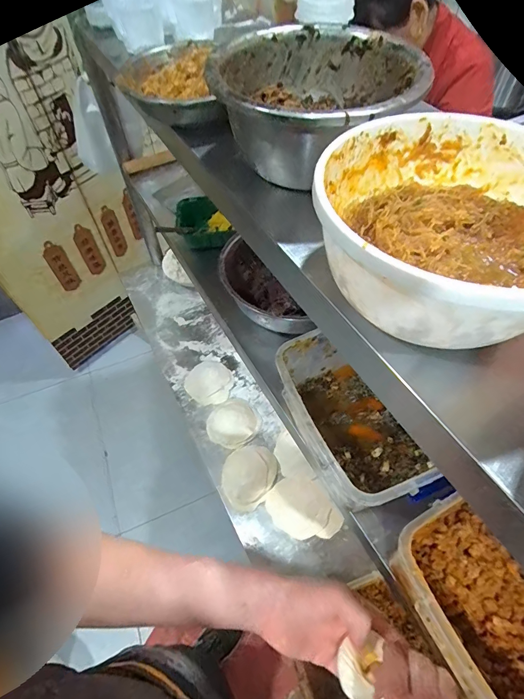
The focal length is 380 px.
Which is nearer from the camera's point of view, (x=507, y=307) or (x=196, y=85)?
(x=507, y=307)

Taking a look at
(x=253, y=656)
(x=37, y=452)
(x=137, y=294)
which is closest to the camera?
(x=137, y=294)

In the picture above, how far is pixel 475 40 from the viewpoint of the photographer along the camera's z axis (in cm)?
64.8

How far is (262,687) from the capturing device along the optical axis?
1091 millimetres

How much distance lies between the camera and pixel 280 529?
0.686 metres

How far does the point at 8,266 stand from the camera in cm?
97.5

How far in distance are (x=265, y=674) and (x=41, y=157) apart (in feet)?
4.795

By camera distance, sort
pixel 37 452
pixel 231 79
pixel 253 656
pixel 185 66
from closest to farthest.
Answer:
pixel 231 79 < pixel 185 66 < pixel 253 656 < pixel 37 452

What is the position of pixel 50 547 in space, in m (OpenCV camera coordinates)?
(-0.201, 0.189, 0.360)

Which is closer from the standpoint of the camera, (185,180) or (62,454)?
(185,180)

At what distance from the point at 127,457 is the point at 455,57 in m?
1.499

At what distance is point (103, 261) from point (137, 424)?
650 mm

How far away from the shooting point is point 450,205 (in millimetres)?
278

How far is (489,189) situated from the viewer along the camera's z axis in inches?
10.79

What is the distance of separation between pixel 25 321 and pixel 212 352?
85.9 centimetres

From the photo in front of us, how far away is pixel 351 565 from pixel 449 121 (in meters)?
0.668

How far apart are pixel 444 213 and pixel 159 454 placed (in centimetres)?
141.8

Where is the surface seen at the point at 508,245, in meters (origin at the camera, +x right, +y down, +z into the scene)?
(0.174, -0.074, 0.267)

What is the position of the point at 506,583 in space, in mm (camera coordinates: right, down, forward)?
(241, 230, 371)

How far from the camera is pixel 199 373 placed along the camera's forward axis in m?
0.847

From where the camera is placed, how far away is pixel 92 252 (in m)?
1.174

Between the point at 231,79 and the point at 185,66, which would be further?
the point at 185,66

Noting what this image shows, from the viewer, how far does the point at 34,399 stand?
1377mm
